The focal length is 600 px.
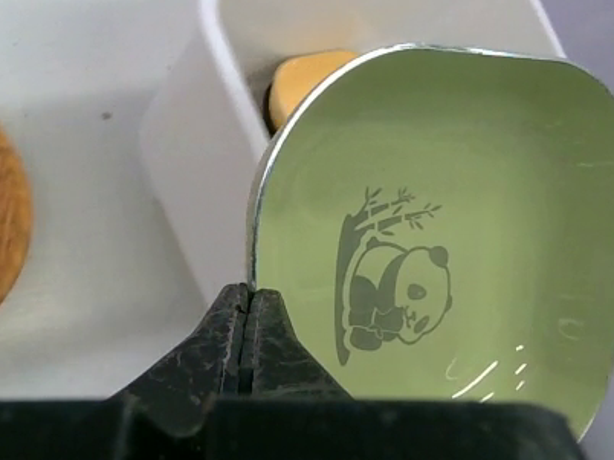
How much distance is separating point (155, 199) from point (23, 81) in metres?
0.119

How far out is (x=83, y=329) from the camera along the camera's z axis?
1.232 feet

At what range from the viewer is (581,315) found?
220 mm

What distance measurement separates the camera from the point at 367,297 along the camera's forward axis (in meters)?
0.201

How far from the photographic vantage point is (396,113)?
0.620ft

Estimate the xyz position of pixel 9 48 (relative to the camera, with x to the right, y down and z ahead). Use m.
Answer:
(-0.203, -0.124, 0.397)

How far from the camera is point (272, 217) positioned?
0.175 meters

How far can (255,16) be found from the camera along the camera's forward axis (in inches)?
14.40

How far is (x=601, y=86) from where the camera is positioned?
18.6cm

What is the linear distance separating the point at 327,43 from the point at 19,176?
249 millimetres

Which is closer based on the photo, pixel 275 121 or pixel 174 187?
pixel 174 187

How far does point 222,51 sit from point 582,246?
183 millimetres

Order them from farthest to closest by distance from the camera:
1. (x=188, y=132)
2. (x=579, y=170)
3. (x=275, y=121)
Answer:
1. (x=275, y=121)
2. (x=188, y=132)
3. (x=579, y=170)

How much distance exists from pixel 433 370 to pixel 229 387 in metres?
0.149

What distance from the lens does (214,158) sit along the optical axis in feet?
1.072

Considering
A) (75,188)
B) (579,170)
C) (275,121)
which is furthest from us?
(275,121)

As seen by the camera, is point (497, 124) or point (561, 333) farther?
point (561, 333)

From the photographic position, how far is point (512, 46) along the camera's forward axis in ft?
1.721

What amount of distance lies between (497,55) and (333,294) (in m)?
0.087

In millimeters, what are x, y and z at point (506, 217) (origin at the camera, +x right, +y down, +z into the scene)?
(72, -4, 222)

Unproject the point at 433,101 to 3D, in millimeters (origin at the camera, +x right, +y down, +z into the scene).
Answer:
(39, -40, 190)

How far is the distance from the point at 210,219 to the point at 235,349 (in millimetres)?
265

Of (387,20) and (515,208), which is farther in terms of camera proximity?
(387,20)
